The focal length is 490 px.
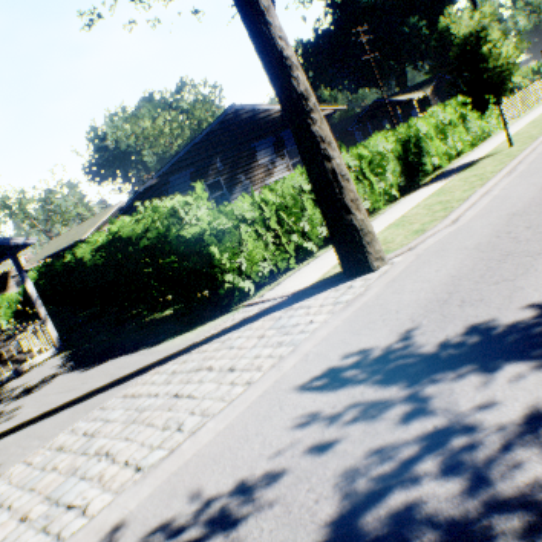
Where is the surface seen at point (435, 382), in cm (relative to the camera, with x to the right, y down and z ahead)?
(158, 107, 486)

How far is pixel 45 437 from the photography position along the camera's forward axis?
8.07 meters

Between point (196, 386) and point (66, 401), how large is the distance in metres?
3.89

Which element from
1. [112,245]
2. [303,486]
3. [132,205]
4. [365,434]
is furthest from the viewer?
[132,205]

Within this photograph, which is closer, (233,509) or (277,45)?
(233,509)

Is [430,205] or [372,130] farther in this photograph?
[372,130]

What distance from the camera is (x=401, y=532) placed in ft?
10.8

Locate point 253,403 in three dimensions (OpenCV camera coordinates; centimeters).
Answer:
(-23, 161, 602)

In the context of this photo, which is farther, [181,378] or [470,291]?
[181,378]

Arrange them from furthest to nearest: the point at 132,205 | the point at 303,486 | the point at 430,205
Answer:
1. the point at 132,205
2. the point at 430,205
3. the point at 303,486

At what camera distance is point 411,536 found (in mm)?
3222

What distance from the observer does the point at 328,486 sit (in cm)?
401

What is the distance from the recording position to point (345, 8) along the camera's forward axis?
65530 millimetres

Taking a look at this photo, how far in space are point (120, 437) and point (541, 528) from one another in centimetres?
513

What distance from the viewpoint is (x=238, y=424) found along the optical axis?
18.5 feet

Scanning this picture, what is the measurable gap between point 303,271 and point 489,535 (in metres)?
8.84

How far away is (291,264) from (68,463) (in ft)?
28.0

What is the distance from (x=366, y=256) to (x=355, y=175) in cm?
699

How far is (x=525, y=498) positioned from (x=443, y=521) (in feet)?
1.71

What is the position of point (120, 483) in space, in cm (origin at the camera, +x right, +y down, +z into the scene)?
(-167, 232, 537)

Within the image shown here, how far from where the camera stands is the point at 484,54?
16638 millimetres

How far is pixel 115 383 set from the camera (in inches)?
372

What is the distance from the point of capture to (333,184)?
9286 millimetres
